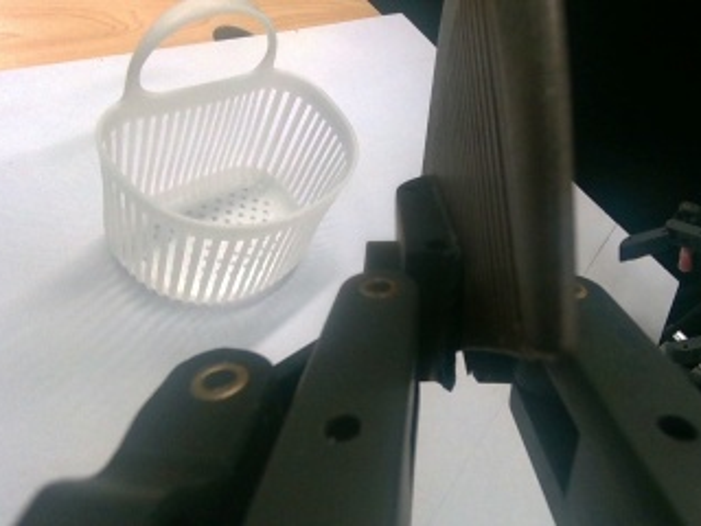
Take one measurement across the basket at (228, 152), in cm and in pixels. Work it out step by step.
Physical size: about 15.1 cm
Opposite edges: (142, 283), (275, 56)
Size in pixels = sqrt((275 - 142)^2 + (283 - 56)^2) = 263 px
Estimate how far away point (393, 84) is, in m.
0.52
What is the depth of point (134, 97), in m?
0.22
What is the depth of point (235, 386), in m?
0.06
